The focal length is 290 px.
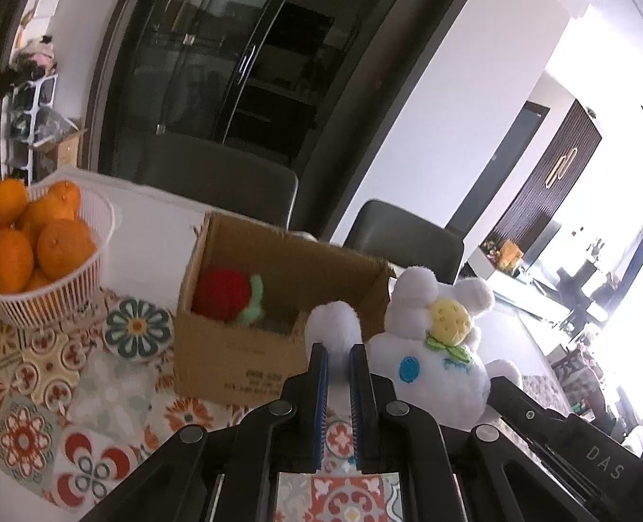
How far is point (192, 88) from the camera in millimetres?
1188

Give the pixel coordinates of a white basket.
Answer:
(57,298)

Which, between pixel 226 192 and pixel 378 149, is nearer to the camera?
pixel 226 192

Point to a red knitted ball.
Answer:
(221, 296)

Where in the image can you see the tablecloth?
(81, 412)

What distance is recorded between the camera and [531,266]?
9.079ft

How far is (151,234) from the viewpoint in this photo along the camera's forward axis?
0.456 m

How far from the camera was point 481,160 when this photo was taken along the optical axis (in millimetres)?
1387

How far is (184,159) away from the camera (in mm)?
563

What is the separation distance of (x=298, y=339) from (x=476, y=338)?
13.4 centimetres

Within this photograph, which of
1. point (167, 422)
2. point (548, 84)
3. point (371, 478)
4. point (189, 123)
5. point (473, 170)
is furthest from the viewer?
point (548, 84)

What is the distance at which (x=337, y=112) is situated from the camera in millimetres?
1454

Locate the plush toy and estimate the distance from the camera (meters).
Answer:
(436, 364), 0.127 meters

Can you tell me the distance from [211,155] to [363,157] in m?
0.967

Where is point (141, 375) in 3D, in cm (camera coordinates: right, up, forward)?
(-21.1, -12.8, 27.2)

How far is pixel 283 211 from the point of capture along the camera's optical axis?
2.096 ft

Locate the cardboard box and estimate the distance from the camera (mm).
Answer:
(228, 336), 211 mm

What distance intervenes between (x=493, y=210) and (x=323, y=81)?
237.8 cm

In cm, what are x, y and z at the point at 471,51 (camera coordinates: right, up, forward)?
(71.1, 105.6, 101.9)

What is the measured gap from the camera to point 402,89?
1171 millimetres

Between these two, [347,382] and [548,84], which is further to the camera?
[548,84]

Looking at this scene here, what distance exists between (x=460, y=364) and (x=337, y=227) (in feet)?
4.959
